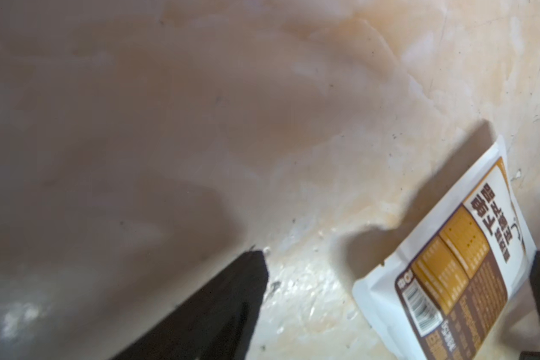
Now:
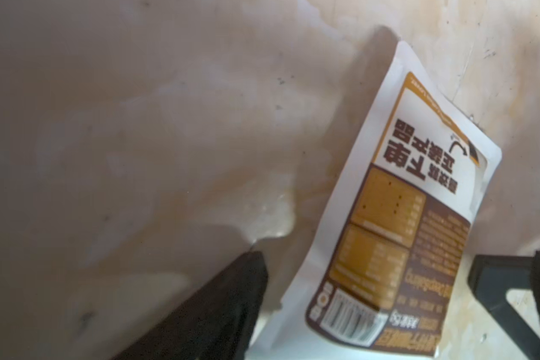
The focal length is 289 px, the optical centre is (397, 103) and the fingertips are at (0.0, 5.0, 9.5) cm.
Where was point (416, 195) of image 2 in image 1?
[483, 243]
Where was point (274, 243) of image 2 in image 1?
[381, 232]
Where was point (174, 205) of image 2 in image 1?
[327, 215]
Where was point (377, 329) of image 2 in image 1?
[433, 325]
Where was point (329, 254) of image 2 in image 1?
[416, 251]
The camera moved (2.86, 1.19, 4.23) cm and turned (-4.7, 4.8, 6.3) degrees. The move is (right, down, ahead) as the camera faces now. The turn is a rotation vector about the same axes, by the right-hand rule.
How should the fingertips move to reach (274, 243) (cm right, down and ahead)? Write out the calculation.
In image 1: (381, 232)
Lens distortion: small
With the camera's turn undone = (381, 232) rotated by (4.7, -4.8, -6.3) degrees = (370, 207)
Shift in x = 370 − 274 = 96 px
Pixels from centre = 370 − 397 = -27 px
Depth = (focal length × move right − pixels from centre × move ahead) / shift = (289 × 2.86 − (-27) × 4.23) / 96 = (826.54 − (-114.21)) / 96 = 940.75 / 96 = 9.8 cm
Right of the camera ≈ -4.2 cm
Down from the camera ≈ 4.5 cm
From the fingertips = (right, down, depth) − fingertips = (-4.2, 4.5, 9.8) − (0.0, 5.0, 9.5) = (-4.2, -0.5, 0.3) cm
Between the fingers? maybe
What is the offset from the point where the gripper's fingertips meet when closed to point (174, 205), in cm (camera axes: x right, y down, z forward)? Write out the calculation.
In image 1: (327, 215)
Lens distortion: small
With the camera's turn undone = (327, 215) rotated by (4.7, -4.8, -6.3) degrees = (315, 199)
Shift in x = 315 − 174 = 141 px
Pixels from centre = 315 − 397 = -82 px
Depth = (focal length × move right − pixels from centre × move ahead) / shift = (289 × 2.86 − (-82) × 4.23) / 141 = (826.54 − (-346.86)) / 141 = 1173.4 / 141 = 8.3 cm
Right of the camera ≈ -6.4 cm
Down from the camera ≈ 2.7 cm
From the fingertips = (right, down, depth) − fingertips = (-6.4, 2.7, 8.3) − (0.0, 5.0, 9.5) = (-6.4, -2.3, -1.2) cm
Between the fingers? no
